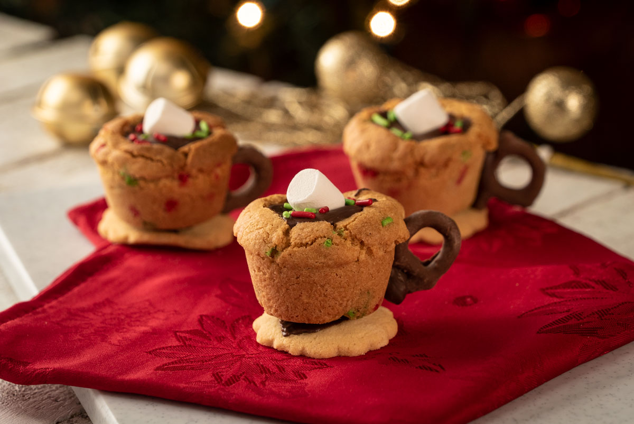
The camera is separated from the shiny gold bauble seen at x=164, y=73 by 44 cm.
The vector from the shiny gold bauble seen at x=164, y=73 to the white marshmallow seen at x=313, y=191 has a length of 19 cm.
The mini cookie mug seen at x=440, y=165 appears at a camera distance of 32 cm.
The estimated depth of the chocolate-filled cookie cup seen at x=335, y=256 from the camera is 26 cm.
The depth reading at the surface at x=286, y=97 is 50 cm.
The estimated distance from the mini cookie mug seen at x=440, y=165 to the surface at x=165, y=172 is 8 cm.
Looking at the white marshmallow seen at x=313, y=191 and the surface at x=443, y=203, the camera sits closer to the white marshmallow seen at x=313, y=191.
